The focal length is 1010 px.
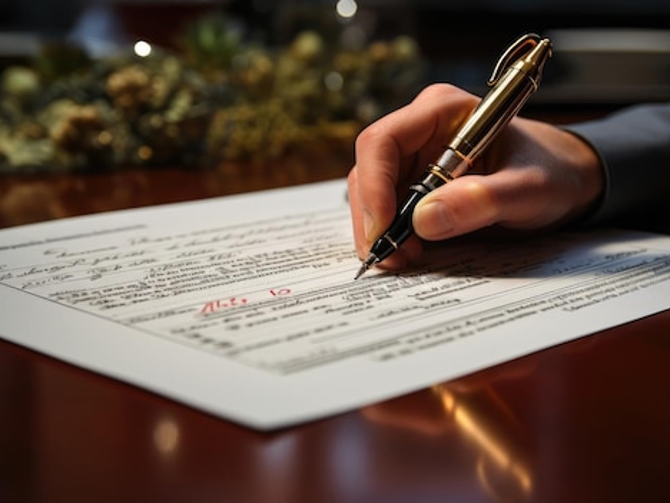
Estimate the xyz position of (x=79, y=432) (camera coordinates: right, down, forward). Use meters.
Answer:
(-0.09, 0.07, 0.37)

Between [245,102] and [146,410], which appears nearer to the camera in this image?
[146,410]

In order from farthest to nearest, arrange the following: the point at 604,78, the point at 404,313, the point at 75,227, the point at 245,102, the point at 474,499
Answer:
the point at 604,78 → the point at 245,102 → the point at 75,227 → the point at 404,313 → the point at 474,499

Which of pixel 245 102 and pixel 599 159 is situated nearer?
pixel 599 159

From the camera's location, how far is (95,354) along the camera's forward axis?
1.45 ft

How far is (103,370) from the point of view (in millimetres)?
423

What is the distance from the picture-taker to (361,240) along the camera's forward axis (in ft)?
2.03

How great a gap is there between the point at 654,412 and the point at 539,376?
0.17 feet

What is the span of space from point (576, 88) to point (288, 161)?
0.66 metres

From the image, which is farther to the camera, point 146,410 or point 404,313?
point 404,313

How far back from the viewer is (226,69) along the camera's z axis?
1.18 m

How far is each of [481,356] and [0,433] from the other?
0.66 feet

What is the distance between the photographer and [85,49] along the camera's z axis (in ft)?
3.70

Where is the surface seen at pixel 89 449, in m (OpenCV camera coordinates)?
(-0.09, 0.07, 0.36)

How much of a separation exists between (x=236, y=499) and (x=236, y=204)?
1.65 feet

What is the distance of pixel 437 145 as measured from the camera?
0.68 meters

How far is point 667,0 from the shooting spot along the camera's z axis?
242 centimetres

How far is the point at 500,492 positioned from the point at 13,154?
29.4 inches

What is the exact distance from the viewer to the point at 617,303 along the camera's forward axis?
536mm

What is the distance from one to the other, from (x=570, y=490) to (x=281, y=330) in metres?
0.18

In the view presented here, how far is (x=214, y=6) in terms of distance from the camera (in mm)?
2000

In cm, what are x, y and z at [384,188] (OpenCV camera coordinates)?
(3, -4, 61)

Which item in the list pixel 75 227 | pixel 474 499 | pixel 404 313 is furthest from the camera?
pixel 75 227
